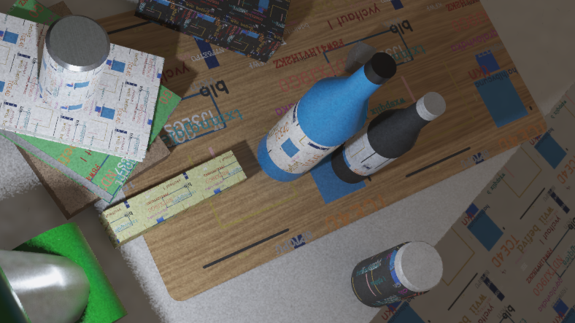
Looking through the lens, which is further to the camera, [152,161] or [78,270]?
[152,161]

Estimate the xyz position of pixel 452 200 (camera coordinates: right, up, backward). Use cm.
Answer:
(24.8, -5.9, -113.0)

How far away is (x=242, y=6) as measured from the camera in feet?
3.356

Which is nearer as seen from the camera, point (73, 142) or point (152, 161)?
point (73, 142)

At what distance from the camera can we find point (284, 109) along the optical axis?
1.072 metres

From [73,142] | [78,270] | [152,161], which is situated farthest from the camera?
[152,161]

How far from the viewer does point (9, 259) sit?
50.2 centimetres

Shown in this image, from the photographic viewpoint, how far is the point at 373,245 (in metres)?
1.058

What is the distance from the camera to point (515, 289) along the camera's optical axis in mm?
2140

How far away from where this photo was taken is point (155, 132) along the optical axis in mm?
925

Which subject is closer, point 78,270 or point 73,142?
point 78,270

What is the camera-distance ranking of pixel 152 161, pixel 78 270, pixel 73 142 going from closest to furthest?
pixel 78 270 → pixel 73 142 → pixel 152 161

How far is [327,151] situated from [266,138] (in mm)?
113

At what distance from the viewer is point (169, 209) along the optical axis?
0.923 m

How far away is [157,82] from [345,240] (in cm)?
33.9

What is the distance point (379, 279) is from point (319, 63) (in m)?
0.347

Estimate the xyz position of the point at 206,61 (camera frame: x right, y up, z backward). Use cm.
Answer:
(-11.4, 14.0, -105.0)

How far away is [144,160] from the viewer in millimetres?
944

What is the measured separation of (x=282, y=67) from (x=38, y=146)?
1.247 feet

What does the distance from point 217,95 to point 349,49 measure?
0.233 meters

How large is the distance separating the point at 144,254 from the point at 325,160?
292 mm

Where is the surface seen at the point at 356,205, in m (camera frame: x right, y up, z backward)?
(0.098, -0.063, -1.065)

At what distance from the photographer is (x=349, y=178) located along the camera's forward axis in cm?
105.4
